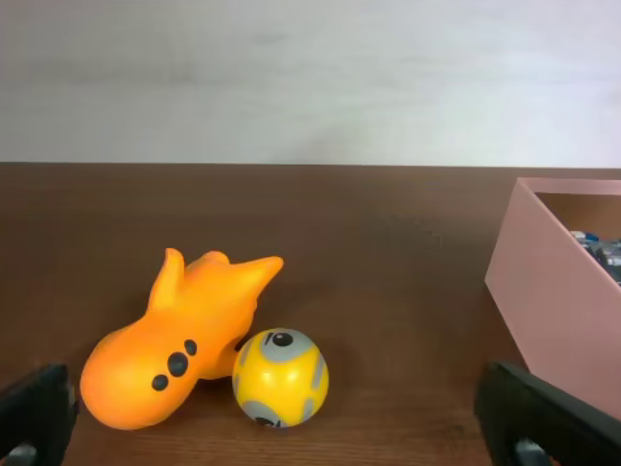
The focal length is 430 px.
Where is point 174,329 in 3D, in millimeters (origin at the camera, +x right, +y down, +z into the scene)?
(-83, 58, 250)

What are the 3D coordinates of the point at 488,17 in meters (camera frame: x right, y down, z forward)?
(0.214, -0.261, 0.526)

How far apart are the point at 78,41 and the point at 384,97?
40.3cm

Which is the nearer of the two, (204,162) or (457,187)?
(457,187)

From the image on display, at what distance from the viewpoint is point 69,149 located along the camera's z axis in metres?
0.596

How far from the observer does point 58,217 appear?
470 mm

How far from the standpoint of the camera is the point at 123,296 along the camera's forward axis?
14.13 inches

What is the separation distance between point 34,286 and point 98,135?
0.967 ft

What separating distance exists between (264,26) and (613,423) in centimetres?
54.4

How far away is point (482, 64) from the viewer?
1.821 ft

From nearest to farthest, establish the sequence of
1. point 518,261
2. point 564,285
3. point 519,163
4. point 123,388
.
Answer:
1. point 123,388
2. point 564,285
3. point 518,261
4. point 519,163

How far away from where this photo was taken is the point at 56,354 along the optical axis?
0.302 m

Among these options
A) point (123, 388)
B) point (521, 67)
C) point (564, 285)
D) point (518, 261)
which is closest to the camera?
point (123, 388)

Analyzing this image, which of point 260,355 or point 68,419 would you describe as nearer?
point 68,419

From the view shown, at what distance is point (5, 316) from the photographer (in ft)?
1.090

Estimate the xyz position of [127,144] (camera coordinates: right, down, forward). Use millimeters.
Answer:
(-267, -129, 595)

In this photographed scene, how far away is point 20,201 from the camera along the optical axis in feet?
1.645

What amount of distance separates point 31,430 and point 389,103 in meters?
0.567

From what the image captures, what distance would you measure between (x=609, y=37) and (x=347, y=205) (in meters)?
0.384

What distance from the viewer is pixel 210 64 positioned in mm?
541

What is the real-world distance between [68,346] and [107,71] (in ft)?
1.277

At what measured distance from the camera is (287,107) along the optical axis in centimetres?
57.4

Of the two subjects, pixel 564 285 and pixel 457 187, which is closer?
pixel 564 285
